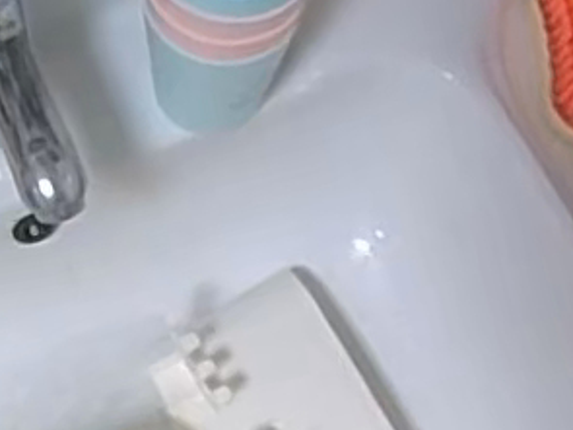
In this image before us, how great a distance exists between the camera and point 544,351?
2.122ft

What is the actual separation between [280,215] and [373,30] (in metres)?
0.12

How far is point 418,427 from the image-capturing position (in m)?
0.69

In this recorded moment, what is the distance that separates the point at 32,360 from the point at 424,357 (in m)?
0.24

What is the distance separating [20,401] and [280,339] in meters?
0.16

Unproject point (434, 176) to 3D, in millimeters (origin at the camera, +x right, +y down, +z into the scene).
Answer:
(86, -22, 685)

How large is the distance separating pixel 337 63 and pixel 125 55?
0.403ft

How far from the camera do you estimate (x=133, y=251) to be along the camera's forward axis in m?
0.69

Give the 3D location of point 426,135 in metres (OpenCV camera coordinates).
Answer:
(0.081, -0.046, 0.683)

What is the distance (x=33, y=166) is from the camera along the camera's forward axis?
493mm

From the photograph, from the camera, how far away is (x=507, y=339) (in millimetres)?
661

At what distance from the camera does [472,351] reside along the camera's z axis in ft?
2.21

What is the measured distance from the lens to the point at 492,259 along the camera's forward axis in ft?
2.19

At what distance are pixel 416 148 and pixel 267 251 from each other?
11.2 cm

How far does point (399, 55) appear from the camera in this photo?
0.68m

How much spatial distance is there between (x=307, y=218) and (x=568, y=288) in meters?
0.16

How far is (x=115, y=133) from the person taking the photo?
2.104ft

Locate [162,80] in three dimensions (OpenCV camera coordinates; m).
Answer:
(-0.068, -0.073, 0.615)
